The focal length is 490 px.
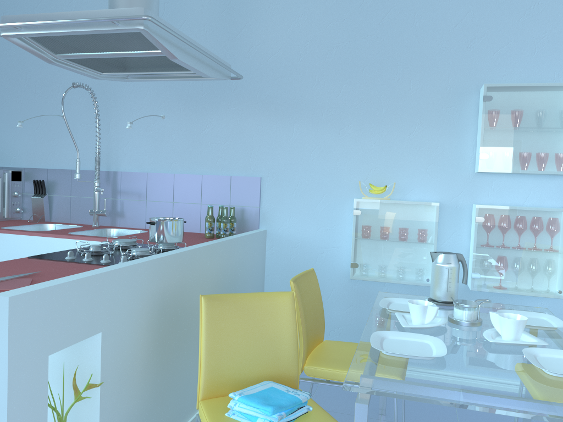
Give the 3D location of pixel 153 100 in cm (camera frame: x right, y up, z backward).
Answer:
(-84, 72, -318)

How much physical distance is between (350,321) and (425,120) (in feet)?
4.06

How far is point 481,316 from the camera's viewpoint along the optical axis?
195 centimetres

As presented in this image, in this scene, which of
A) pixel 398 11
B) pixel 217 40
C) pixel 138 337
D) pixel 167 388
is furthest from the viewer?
pixel 217 40

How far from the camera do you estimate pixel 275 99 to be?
295 centimetres

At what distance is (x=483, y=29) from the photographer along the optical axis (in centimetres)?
263

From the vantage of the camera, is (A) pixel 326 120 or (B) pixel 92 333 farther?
(A) pixel 326 120

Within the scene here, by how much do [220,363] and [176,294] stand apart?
1.29 feet

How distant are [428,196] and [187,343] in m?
1.55

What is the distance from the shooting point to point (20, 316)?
114cm

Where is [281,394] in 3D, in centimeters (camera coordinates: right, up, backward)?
(0, -56, -149)

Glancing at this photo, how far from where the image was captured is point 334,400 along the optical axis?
247 cm

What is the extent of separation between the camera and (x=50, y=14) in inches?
67.3

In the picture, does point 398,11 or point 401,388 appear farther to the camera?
point 398,11

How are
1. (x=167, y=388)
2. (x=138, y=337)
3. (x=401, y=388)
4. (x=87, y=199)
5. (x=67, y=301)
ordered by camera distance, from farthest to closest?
(x=87, y=199)
(x=167, y=388)
(x=138, y=337)
(x=67, y=301)
(x=401, y=388)

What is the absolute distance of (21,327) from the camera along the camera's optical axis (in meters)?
1.15

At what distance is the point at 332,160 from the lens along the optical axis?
2877 mm

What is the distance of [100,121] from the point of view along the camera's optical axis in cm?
329

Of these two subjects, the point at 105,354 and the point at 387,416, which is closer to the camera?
the point at 105,354

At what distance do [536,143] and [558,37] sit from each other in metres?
0.60

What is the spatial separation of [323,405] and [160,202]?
162cm

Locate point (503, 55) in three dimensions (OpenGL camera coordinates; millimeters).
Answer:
(1186, 830, -2607)

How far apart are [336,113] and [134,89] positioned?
1.35 metres
